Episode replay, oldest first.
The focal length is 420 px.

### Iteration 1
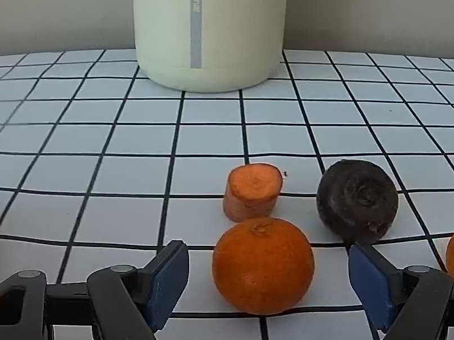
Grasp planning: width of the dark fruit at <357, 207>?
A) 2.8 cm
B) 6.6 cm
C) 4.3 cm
C


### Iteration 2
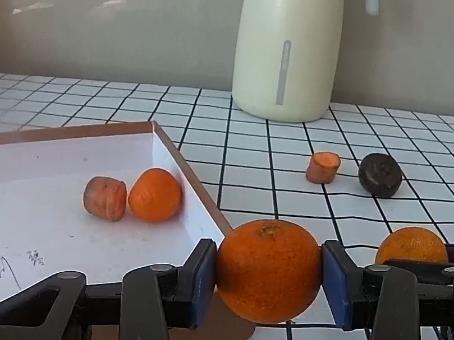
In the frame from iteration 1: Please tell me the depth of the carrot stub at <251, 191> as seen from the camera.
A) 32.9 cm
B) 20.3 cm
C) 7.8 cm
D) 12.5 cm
B

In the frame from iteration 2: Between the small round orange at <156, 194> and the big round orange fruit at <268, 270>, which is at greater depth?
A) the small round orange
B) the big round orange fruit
A

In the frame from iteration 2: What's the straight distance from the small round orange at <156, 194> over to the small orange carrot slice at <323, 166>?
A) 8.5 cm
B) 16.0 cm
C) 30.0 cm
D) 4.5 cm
B

